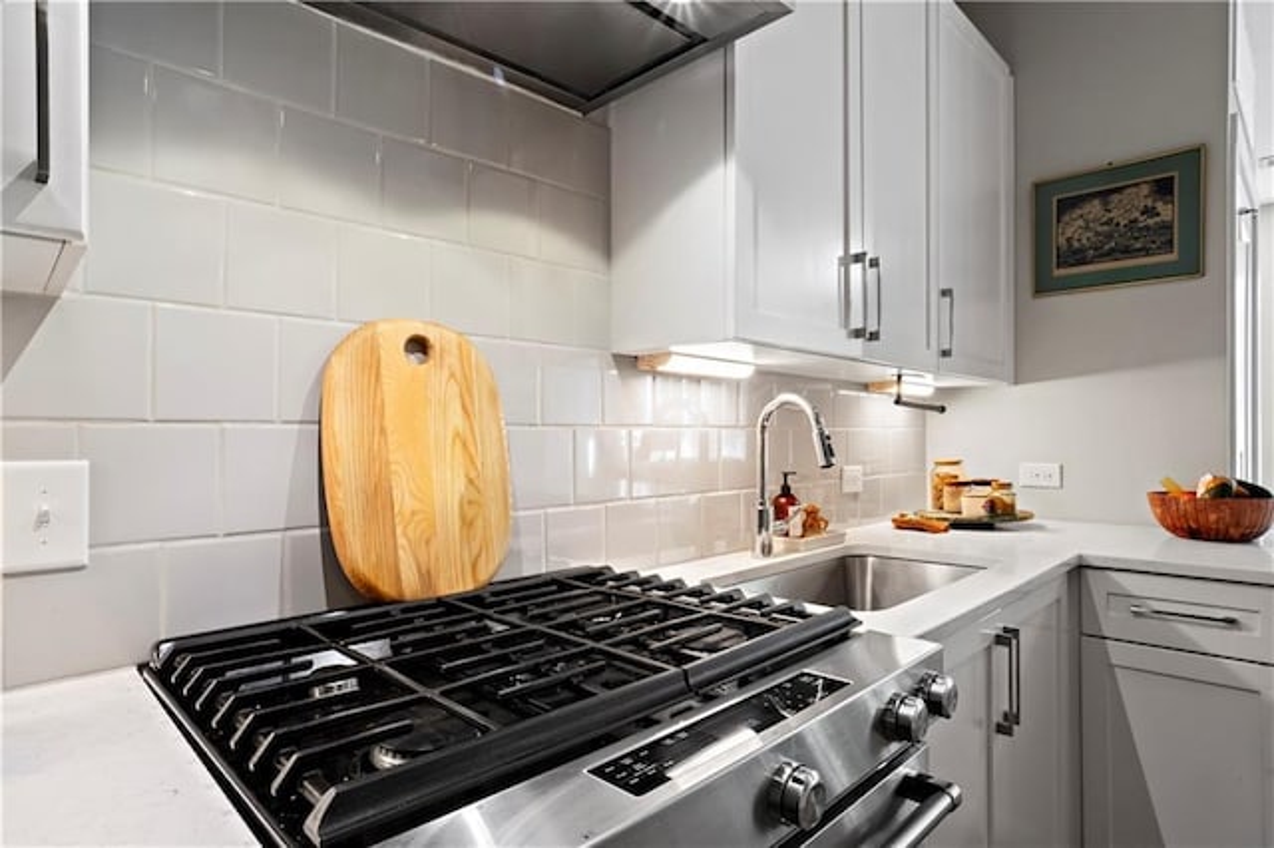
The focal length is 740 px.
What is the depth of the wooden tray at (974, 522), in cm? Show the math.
Endpoints: (918, 514), (1034, 514)
True size ≈ 34.6 cm
Apparent size = 1034 - 918 = 116 px
Depth = focal length · true size / apparent size = 740 · 34.6 / 116 = 220.7 cm
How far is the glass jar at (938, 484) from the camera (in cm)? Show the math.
Endpoints: (942, 458), (942, 510)
True size ≈ 16.9 cm
Apparent size = 510 - 458 = 52 px
Depth = focal length · true size / apparent size = 740 · 16.9 / 52 = 240.5 cm
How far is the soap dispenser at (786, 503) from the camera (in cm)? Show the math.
Endpoints: (786, 471), (786, 535)
True size ≈ 15.3 cm
Apparent size = 535 - 471 = 64 px
Depth = focal length · true size / apparent size = 740 · 15.3 / 64 = 176.9 cm
